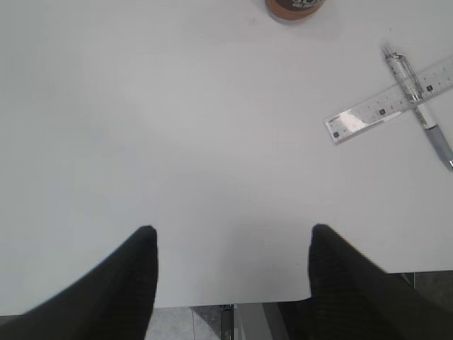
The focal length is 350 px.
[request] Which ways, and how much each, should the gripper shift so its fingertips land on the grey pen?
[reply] It needs 0.174 meters to the right, 0.023 meters up and 0.253 meters forward.
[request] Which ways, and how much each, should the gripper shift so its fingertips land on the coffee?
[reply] It needs 0.049 meters to the right, 0.084 meters up and 0.241 meters forward.
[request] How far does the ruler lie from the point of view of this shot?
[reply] 0.352 meters from the camera.
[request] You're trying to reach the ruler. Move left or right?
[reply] Right, judging by the image.
